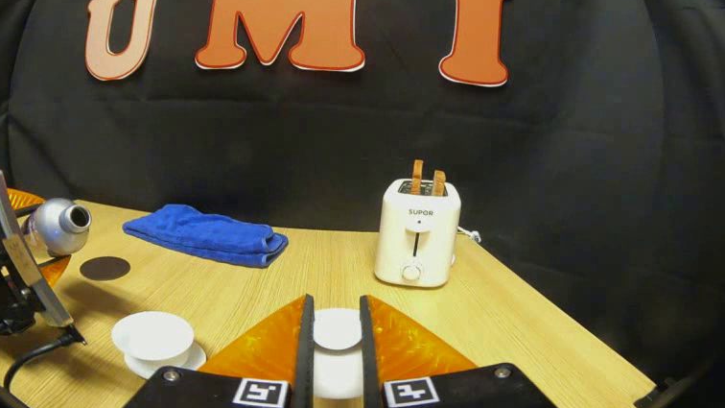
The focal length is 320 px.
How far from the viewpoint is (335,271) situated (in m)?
0.538

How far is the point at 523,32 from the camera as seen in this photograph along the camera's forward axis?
49.4 cm

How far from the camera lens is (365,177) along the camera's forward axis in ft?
2.152

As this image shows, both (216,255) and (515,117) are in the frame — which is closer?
(216,255)

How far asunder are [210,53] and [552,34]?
0.775 m

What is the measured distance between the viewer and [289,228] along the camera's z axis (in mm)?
715

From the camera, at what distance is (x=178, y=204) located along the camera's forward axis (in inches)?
26.82

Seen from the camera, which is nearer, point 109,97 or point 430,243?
point 430,243

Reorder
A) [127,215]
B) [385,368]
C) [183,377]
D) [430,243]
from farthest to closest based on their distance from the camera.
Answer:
[127,215] → [430,243] → [385,368] → [183,377]

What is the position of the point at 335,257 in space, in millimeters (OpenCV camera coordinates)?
(-52, 120, 593)

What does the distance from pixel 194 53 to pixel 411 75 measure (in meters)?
0.484

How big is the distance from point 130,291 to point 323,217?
449 millimetres

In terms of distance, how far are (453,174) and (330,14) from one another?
0.461 metres

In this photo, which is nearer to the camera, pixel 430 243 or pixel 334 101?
pixel 430 243

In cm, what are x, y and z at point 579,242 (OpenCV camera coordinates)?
(50.2, 12.0, 57.8)

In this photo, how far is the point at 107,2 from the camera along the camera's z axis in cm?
42.7

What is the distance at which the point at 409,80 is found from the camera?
56.2 centimetres

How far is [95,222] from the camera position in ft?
1.840

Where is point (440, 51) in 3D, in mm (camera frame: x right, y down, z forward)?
(166, -338, 531)

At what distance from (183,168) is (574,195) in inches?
36.14

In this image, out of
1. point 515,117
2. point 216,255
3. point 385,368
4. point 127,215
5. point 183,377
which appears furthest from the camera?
point 127,215

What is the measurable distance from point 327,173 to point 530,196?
18.68 inches

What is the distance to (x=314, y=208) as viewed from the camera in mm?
690
